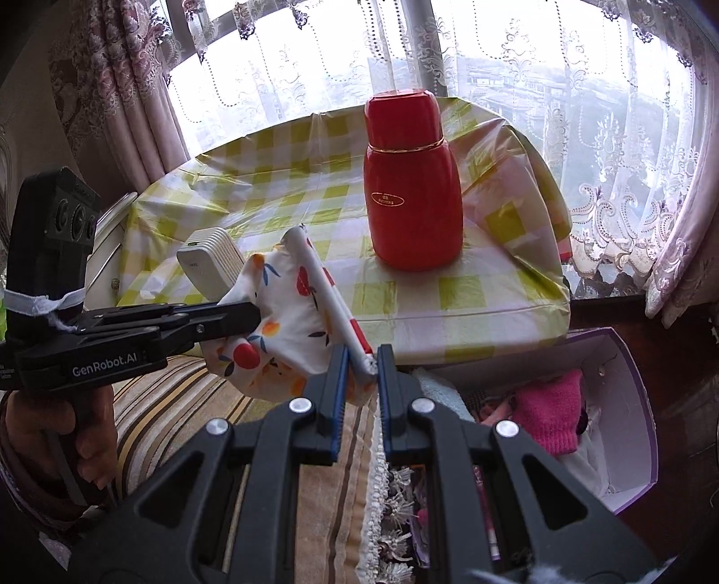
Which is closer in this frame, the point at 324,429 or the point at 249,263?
the point at 324,429

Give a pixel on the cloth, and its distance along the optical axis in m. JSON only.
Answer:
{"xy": [287, 309], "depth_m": 0.159}

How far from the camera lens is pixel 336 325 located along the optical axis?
0.455ft

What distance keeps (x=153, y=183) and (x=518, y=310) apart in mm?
876

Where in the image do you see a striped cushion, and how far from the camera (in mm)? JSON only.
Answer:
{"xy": [179, 404], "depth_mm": 220}

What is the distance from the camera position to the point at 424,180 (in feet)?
0.96

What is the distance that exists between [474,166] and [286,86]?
0.60 metres

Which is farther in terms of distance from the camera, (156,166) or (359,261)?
(156,166)

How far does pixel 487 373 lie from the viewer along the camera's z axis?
325 millimetres

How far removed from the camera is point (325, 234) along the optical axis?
0.50 m

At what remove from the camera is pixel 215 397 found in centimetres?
23.4

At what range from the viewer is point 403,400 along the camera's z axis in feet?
0.27

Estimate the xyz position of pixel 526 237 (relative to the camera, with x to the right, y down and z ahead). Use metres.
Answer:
(0.225, -0.057, 0.335)

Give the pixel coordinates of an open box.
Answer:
[629,404]

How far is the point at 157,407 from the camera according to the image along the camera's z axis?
0.695 ft

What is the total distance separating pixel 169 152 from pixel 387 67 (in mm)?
662

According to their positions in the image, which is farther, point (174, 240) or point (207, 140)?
point (207, 140)

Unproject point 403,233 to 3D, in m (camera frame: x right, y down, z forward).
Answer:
(0.049, -0.057, 0.340)

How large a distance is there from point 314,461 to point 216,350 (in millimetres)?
109

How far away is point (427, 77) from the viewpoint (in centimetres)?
59.8
